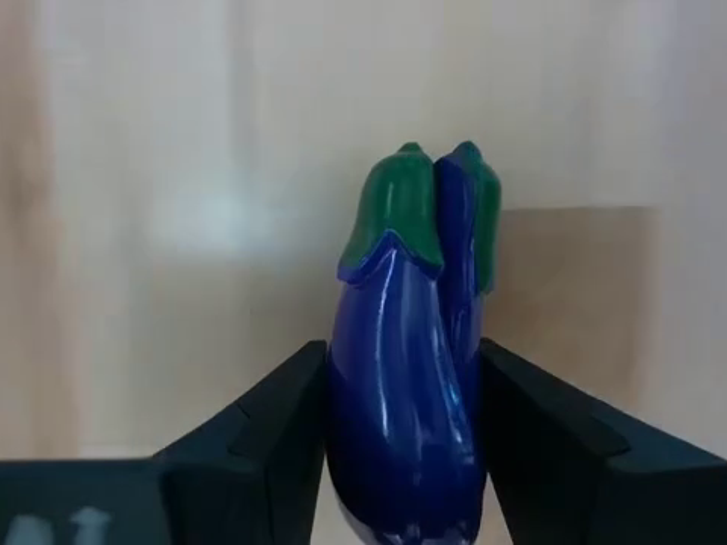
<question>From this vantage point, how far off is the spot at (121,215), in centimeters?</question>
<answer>Maybe 11.1 cm.</answer>
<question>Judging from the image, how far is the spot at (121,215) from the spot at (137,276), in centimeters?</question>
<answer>About 1.4 cm apart.</answer>
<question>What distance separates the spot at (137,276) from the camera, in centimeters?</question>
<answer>About 11.3 cm.</answer>
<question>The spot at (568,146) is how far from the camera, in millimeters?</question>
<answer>About 106 mm.</answer>
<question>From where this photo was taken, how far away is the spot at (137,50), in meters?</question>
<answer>It's roughly 0.106 m from the lens.</answer>
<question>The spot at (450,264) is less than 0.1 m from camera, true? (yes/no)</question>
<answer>yes</answer>
